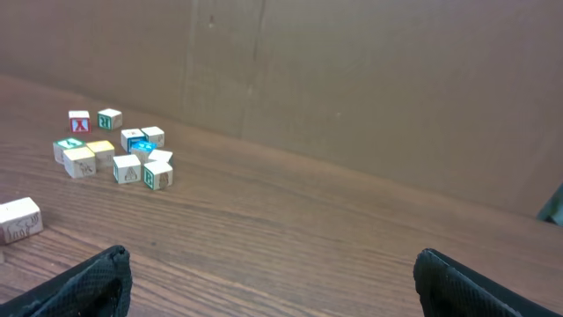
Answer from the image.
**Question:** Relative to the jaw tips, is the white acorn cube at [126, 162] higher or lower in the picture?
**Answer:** higher

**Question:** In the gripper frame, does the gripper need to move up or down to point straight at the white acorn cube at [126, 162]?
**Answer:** down

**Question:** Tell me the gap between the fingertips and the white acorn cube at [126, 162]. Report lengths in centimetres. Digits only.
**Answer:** 38.1

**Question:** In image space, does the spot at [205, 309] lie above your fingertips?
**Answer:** no

